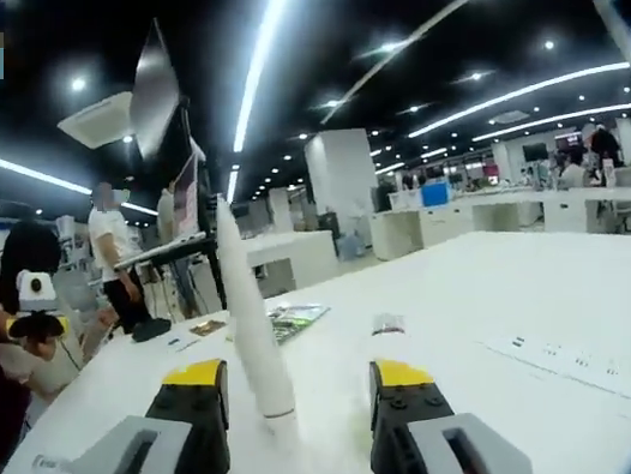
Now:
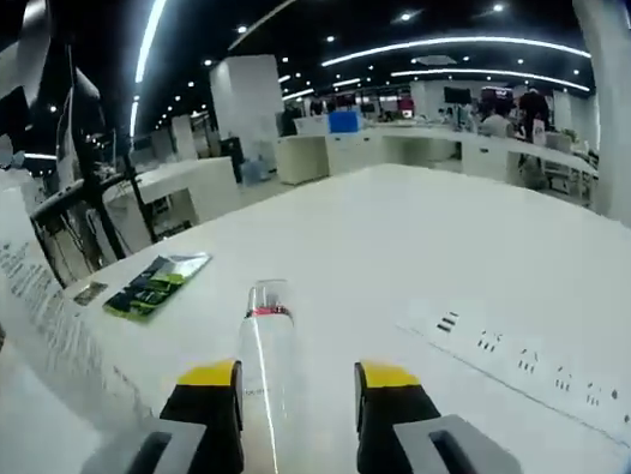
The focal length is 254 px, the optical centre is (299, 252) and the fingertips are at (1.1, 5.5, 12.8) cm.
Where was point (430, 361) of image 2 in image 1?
[501, 365]
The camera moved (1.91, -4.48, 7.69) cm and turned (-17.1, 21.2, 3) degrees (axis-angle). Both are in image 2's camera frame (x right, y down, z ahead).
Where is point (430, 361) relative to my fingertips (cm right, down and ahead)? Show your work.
In image 1: (501, 365)
Lens distortion: too large to triangulate
Depth by eye: about 15.7 cm
Right of the camera: about 9.7 cm
Down from the camera: about 8.0 cm
Offset = (right, down, depth) - fingertips = (9.7, 8.0, 15.7) - (1.1, 5.5, 12.8) = (8.6, 2.5, 2.9) cm
Between the fingers? no
